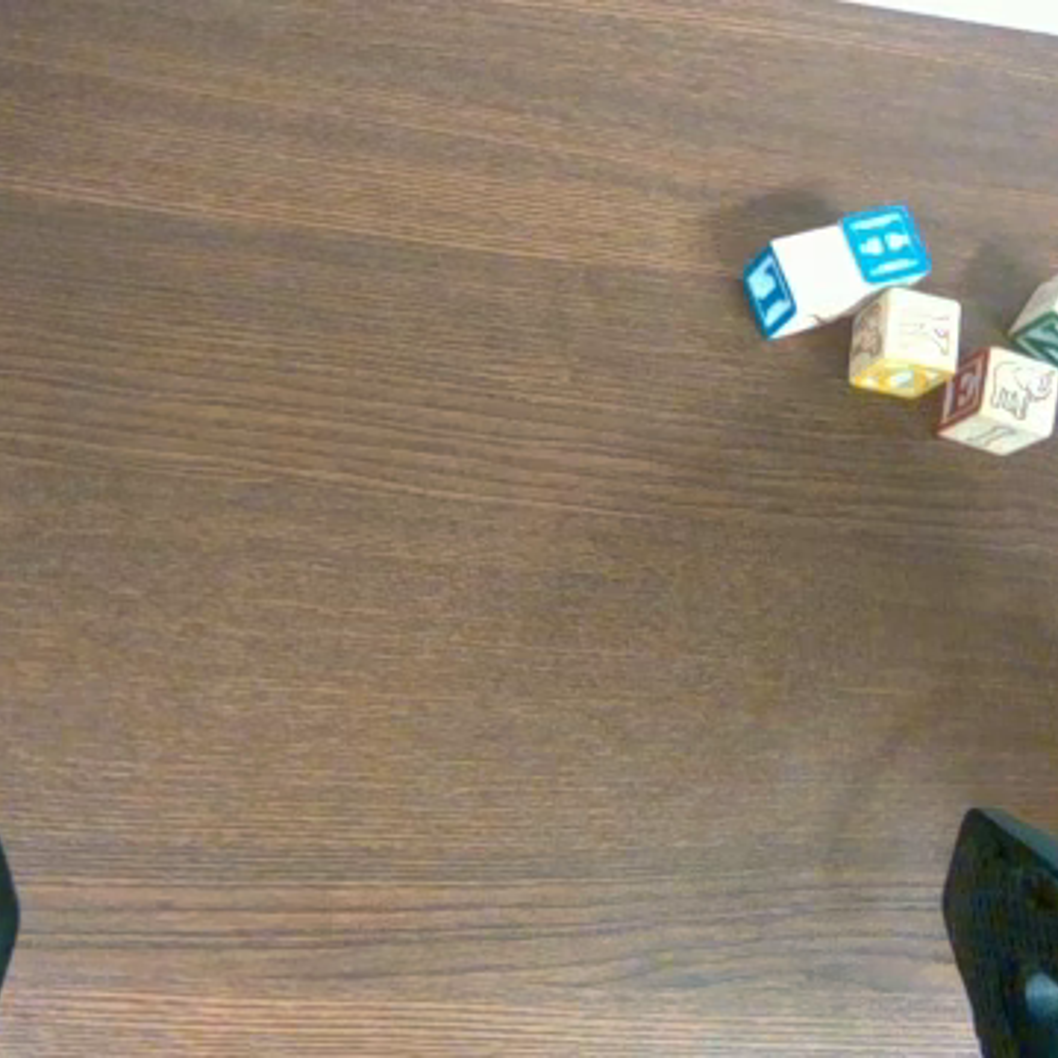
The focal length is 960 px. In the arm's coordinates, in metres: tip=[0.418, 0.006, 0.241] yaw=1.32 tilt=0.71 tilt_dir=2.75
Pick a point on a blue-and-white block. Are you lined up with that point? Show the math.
Blue-and-white block: pixel (821, 268)
Going straight down, the gripper lands at: (395, 795)
Gap right in the picture ≈ 0.157 m
Gap up in the picture ≈ 0.200 m
Picture right, in the arm's axes = (cos(yaw), sin(yaw)) = (cos(1.32), sin(1.32)) = (0.248, 0.969)
Picture up, in the arm's axes = (-sin(yaw), cos(yaw)) = (-0.969, 0.248)
Move = gap right × picture right + gap up × picture up = 0.157 × (0.248, 0.969) + 0.200 × (-0.969, 0.248) = (-0.155, 0.202) m
Target = tip + move = (0.418, 0.006) + (-0.155, 0.202) = (0.263, 0.208) m
Length of the move = √((-0.155)² + 0.202²) = 0.255 m
Lined up (within 0.02 m)? 0.255 ≥ 0.02, so no
